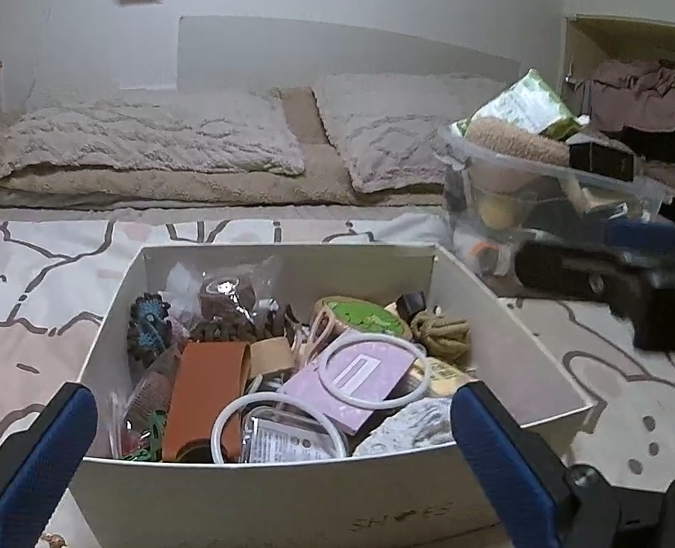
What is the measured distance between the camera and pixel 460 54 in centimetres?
124.9

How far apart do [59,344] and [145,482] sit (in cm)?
29.6

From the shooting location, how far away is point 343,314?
391mm

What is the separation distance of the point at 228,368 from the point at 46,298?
33.7 cm

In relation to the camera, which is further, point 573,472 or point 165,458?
point 165,458

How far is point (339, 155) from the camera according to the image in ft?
3.082

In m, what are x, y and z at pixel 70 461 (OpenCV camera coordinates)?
(-0.062, 0.047, 0.081)

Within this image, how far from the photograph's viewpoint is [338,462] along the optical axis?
182 mm

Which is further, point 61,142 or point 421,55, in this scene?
point 421,55

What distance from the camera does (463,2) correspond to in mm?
1168

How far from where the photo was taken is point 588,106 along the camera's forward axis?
129.1 cm

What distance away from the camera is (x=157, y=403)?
10.20 inches

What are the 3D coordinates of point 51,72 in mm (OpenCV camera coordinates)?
(-801, -591, 919)

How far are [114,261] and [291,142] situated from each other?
1.578 feet

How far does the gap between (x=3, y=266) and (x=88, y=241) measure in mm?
144

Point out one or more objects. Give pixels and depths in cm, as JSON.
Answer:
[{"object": "full shoebox", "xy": [275, 490], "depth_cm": 18.2}]

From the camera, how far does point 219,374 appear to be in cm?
26.4

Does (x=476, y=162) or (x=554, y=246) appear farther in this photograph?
(x=476, y=162)
